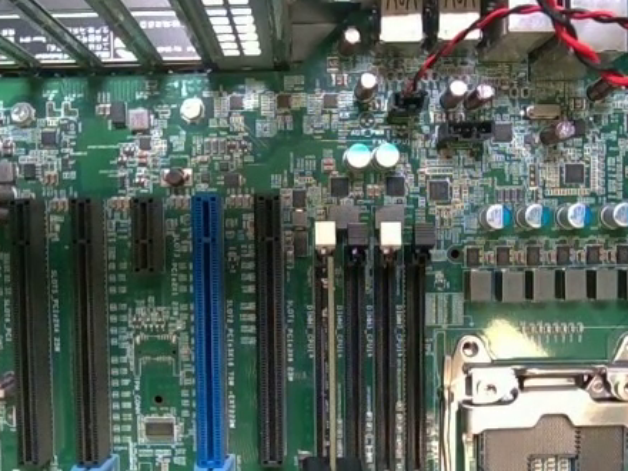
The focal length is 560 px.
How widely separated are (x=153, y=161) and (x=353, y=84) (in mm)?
73

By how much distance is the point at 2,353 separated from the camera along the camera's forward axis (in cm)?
18.8

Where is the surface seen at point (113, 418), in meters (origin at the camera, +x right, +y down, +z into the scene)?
(-0.070, 0.064, 0.190)

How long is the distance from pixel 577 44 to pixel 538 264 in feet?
0.38

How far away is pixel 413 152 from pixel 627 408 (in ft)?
0.37

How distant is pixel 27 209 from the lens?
7.29 inches

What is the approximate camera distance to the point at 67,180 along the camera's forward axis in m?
0.19

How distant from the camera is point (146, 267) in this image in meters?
0.19

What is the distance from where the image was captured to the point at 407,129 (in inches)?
7.66

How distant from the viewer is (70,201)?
0.19 meters

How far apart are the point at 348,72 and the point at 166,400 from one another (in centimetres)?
12.9

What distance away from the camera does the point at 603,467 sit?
191 millimetres

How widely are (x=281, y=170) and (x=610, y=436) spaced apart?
0.14 metres

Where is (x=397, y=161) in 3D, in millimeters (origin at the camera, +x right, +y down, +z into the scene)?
(28, -25, 194)

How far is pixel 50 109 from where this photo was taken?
19.1 cm

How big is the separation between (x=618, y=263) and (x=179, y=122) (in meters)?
0.16

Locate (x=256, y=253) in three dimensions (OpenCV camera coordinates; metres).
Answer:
(-0.020, 0.006, 0.190)

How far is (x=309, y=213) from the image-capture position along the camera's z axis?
0.19 m
